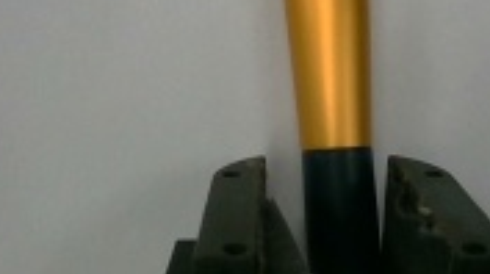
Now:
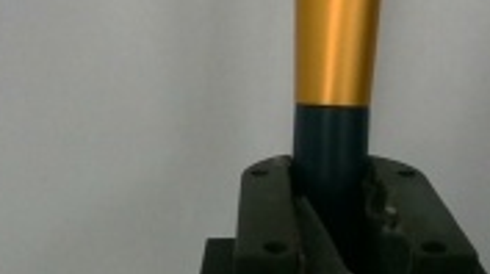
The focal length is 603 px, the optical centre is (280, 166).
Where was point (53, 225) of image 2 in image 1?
out of view
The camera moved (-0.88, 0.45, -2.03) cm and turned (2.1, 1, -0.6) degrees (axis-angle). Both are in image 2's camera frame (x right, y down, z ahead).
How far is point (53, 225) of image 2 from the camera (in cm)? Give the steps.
Same point in image 1: out of view, so can't triangulate
Depth by eye ≈ 13.5 cm
